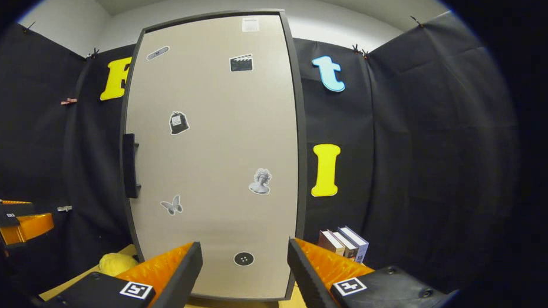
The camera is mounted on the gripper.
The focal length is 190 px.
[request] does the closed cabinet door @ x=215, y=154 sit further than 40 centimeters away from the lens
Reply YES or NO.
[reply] NO
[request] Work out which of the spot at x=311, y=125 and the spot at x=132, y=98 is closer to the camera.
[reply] spot at x=132, y=98
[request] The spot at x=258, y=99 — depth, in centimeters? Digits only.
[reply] 28.3
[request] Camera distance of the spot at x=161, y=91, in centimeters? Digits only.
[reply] 26.6
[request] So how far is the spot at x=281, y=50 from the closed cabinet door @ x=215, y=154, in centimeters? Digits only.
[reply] 23.6
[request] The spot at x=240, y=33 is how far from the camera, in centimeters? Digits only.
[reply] 28.3
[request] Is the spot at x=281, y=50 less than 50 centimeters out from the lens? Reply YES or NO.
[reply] YES
